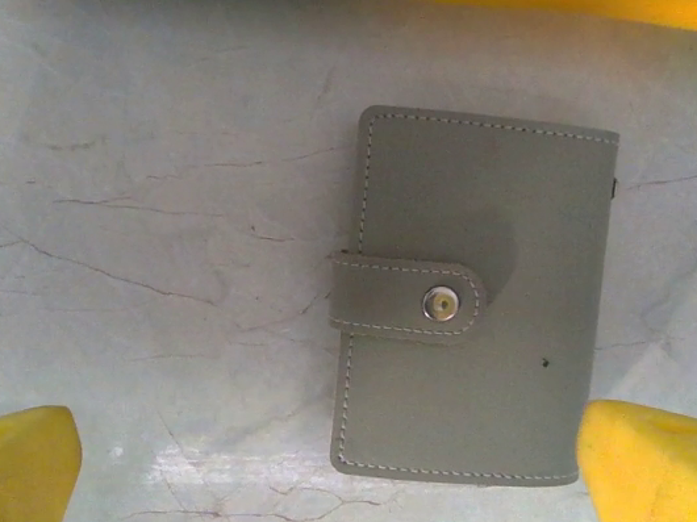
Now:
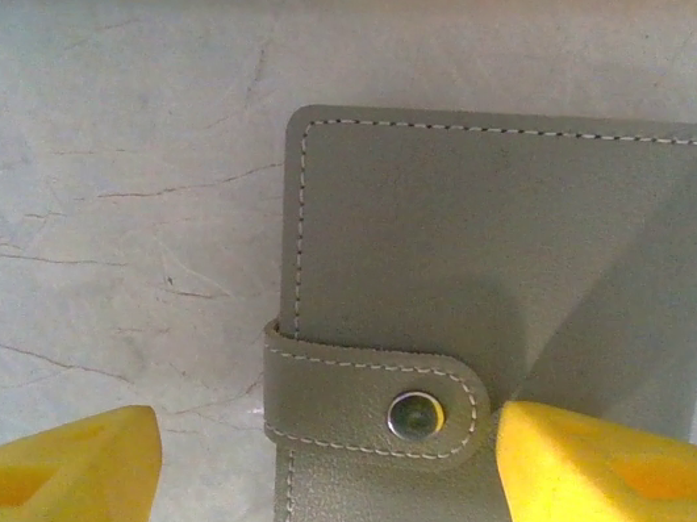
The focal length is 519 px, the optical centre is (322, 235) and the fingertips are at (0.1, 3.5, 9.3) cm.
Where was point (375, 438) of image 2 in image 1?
[413, 321]
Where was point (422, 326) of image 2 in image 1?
[445, 244]
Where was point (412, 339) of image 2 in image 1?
[438, 253]
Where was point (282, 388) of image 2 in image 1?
[348, 289]
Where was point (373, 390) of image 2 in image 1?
[413, 286]
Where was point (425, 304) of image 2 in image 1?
[446, 231]
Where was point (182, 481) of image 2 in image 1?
[248, 385]
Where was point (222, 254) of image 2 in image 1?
[292, 209]
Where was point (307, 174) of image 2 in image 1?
[372, 148]
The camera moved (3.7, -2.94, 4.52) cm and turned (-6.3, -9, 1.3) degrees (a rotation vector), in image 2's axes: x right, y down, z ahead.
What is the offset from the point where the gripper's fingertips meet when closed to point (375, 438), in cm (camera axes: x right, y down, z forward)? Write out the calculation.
Match in image 1: (413, 321)
Lens distortion: small
With the camera's turn undone = (413, 321) rotated by (6.3, 9, -1.3) degrees = (500, 262)
Disparity in y = 262 - 438 = -176 px
Pixels from centre = 262 - 235 = 27 px
Depth = (focal length * move down - pixels from centre * move ahead) / disparity = (519 * (-2.94) - 27 * 4.52) / (-176) = (-1525.86 - 122.04) / (-176) = -1647.9 / (-176) = 9.4 cm
Right of the camera = (x - centre x) * depth / focal length = (375 - 322) * 9.4 / 519 = 1.0 cm
Down from the camera = (y - centre y) * depth / focal length = (438 - 235) * 9.4 / 519 = 3.7 cm
From the fingertips = (right, down, depth) - fingertips = (1.0, 3.7, 9.4) - (0.1, 3.5, 9.3) = (0.9, 0.2, 0.1) cm
If I closed now, would that point be between the fingertips? yes
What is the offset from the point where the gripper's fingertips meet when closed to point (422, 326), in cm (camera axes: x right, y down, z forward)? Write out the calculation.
Match in image 1: (445, 244)
Lens distortion: small
With the camera's turn undone = (445, 244) rotated by (6.3, 9, -1.3) degrees = (536, 182)
Disparity in y = 182 - 326 = -144 px
Pixels from centre = 182 - 235 = -53 px
Depth = (focal length * move down - pixels from centre * move ahead) / disparity = (519 * (-2.94) - (-53) * 4.52) / (-144) = (-1525.86 - (-239.56)) / (-144) = -1286.3 / (-144) = 8.9 cm
Right of the camera = (x - centre x) * depth / focal length = (422 - 322) * 8.9 / 519 = 1.7 cm
Down from the camera = (y - centre y) * depth / focal length = (326 - 235) * 8.9 / 519 = 1.6 cm
From the fingertips = (right, down, depth) - fingertips = (1.7, 1.6, 8.9) - (0.1, 3.5, 9.3) = (1.6, -1.9, -0.4) cm
If I closed now, would that point be between the fingertips? no
